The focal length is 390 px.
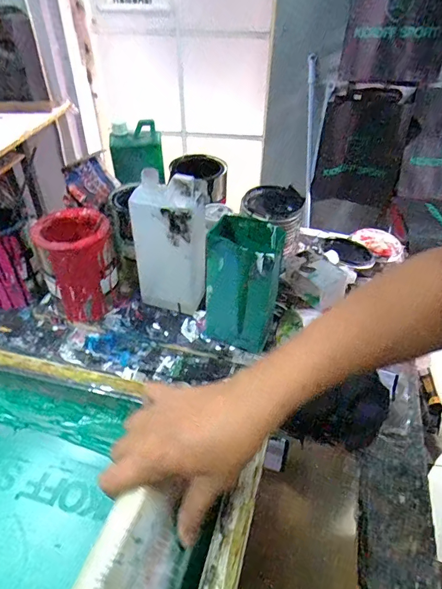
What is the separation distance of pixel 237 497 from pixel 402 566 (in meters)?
0.189

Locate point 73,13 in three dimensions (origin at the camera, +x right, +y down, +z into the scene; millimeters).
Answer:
(-663, -1268, 1764)

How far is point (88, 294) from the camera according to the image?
593mm

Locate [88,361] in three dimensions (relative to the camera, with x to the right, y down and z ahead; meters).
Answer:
(-0.199, 0.100, 0.589)

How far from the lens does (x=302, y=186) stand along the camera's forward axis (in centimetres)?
200.3

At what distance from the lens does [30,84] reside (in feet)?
5.678

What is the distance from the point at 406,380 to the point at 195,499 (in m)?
0.386

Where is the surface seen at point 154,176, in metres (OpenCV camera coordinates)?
(-0.091, -0.163, 0.538)

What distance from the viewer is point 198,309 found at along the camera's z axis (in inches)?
25.00

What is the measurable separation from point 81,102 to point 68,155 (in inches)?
10.85

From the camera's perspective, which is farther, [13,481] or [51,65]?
[51,65]

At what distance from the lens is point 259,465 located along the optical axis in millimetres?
396

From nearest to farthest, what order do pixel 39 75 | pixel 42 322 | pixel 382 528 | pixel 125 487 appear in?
1. pixel 125 487
2. pixel 382 528
3. pixel 42 322
4. pixel 39 75

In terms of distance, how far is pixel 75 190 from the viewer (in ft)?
2.145

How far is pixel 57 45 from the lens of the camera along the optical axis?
1768 millimetres

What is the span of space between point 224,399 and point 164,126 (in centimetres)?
227.0

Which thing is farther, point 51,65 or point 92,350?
point 51,65

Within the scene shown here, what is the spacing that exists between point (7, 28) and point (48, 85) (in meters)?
0.248

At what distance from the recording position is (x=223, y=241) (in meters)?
0.492

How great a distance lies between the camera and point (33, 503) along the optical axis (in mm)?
415

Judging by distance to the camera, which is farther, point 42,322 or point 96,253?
point 42,322

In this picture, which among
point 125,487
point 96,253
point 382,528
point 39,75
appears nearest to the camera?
point 125,487

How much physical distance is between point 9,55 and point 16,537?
1.894 metres
